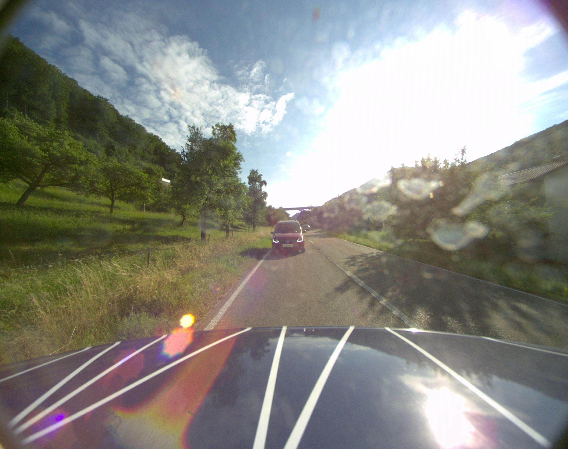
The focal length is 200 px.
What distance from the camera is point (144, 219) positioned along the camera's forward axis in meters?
19.0

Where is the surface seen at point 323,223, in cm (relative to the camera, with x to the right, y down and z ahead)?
(1148, -86, 5917)

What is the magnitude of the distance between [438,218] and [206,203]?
1330 centimetres

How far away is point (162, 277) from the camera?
6095mm

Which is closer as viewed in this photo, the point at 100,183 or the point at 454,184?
the point at 454,184

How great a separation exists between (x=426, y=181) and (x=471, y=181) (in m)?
4.08

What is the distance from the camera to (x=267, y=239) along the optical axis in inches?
728

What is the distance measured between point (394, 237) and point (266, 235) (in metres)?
14.2

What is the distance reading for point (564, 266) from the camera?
500 inches

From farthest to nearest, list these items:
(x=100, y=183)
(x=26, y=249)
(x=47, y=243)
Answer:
(x=100, y=183)
(x=47, y=243)
(x=26, y=249)

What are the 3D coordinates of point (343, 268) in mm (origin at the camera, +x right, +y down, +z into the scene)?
(2113, 1496, 7235)

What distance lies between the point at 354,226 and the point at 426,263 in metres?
26.7

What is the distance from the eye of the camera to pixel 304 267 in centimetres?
755

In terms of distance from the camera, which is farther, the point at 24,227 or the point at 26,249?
the point at 24,227

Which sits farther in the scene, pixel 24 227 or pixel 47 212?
pixel 47 212

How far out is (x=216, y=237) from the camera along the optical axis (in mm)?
19574

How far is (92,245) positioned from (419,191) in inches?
685

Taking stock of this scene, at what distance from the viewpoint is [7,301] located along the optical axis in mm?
3660

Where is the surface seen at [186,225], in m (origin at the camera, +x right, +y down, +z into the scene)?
(-9.90, -0.17, 20.09)

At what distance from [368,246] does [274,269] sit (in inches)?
309

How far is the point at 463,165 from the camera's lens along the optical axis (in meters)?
11.4

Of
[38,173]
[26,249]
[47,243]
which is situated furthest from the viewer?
[38,173]

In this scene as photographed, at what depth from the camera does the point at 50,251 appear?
8636 millimetres
